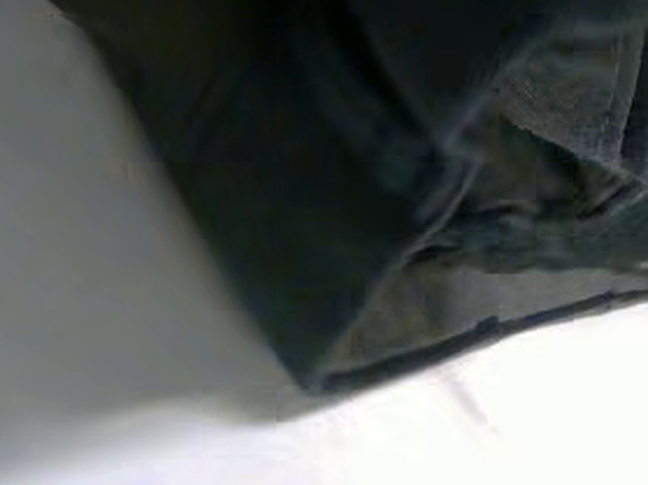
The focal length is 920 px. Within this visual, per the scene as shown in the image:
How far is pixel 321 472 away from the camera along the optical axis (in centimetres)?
16.5

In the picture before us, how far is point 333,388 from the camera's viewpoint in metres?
0.175

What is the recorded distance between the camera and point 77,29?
0.550ft

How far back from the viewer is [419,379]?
19.4 centimetres

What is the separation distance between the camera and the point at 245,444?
6.18 inches

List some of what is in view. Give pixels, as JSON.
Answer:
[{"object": "cloth", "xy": [382, 33]}]

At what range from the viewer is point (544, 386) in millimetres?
228
